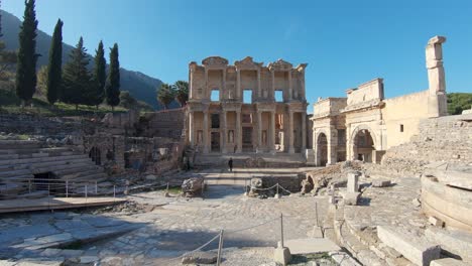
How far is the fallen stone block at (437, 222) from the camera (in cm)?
583.0
